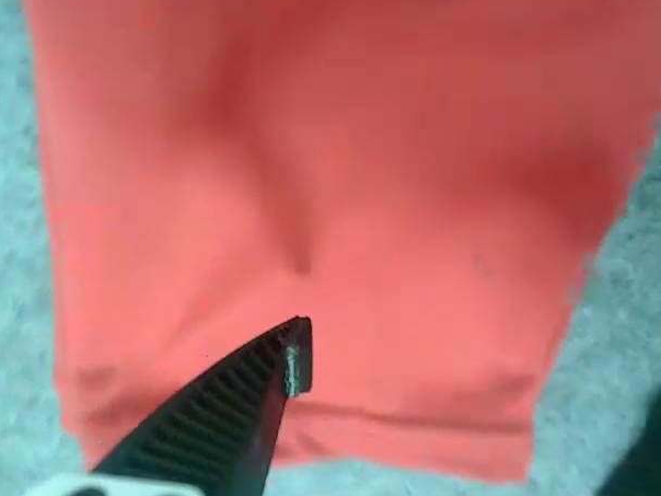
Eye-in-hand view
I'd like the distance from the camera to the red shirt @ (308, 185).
14.7 cm
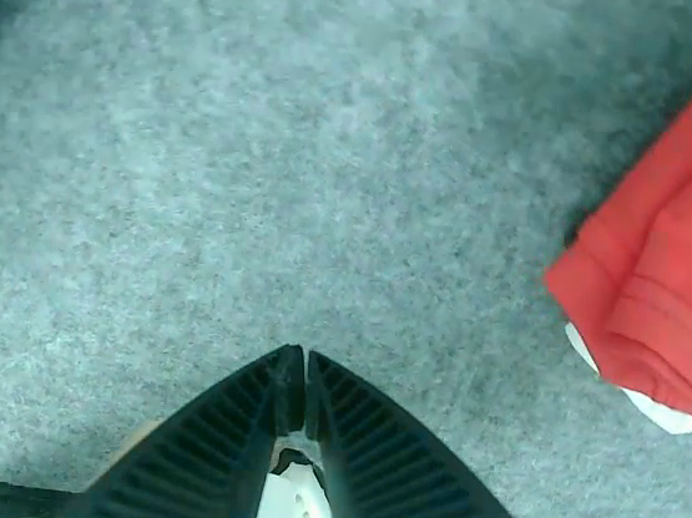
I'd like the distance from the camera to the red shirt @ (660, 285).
16.4 cm
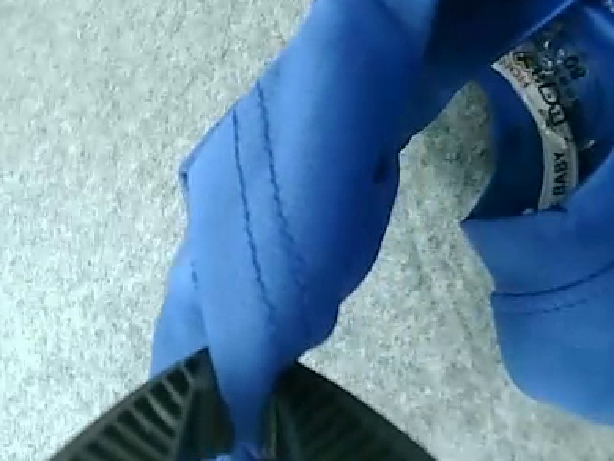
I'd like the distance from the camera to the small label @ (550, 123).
18.8 cm
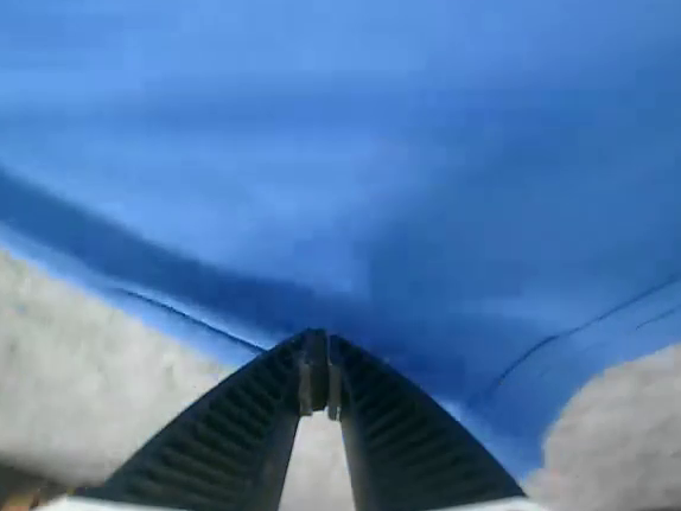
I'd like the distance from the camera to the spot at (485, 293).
13.7 cm
